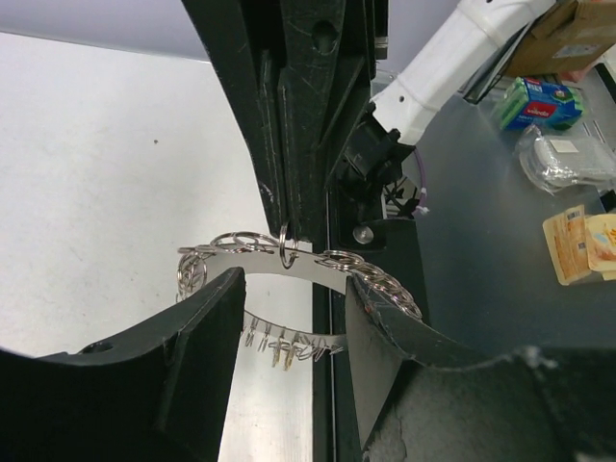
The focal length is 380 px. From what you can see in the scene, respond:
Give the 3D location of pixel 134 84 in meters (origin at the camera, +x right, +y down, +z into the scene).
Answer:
(-0.280, -0.246, 0.611)

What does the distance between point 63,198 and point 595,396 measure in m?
0.58

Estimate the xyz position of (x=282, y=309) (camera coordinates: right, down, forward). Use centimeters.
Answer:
(-3.0, 9.4, 47.9)

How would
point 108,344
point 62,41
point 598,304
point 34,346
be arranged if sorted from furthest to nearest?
point 62,41, point 598,304, point 34,346, point 108,344

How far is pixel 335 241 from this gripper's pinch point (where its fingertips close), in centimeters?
39.4

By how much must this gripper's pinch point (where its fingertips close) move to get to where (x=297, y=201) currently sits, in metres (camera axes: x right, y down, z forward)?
(0.002, -0.031, 0.003)

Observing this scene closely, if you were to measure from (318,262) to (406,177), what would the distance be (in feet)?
1.58

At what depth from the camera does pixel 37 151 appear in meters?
0.52

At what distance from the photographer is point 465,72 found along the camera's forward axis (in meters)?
0.41

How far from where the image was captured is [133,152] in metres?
0.55

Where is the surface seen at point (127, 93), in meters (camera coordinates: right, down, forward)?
(-0.285, -0.225, 0.599)

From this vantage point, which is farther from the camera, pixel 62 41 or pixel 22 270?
pixel 62 41

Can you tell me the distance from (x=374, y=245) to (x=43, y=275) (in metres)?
0.42

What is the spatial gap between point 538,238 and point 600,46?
0.55 m

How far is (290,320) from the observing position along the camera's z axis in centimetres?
47.4

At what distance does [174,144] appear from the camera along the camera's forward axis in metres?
0.57

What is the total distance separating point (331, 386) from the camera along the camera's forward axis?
0.45 m

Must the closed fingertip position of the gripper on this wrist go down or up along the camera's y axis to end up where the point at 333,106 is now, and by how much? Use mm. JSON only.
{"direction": "up", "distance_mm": 68}

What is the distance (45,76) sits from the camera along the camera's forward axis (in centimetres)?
58.5

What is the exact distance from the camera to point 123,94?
0.60 m

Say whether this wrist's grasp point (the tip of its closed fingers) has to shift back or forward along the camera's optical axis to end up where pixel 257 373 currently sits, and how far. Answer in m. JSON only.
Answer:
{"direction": "forward", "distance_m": 0.288}

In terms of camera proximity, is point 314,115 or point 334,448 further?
point 334,448

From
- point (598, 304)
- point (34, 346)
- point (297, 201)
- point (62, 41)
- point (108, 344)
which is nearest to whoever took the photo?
point (108, 344)

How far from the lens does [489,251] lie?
0.58 m

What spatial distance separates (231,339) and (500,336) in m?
0.50

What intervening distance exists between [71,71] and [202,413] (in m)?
0.69

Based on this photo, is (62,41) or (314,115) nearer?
(314,115)
